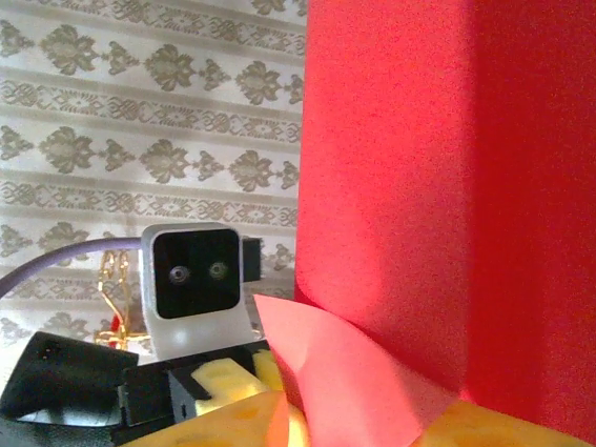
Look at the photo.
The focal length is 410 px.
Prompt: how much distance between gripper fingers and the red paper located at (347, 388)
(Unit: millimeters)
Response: 5 mm

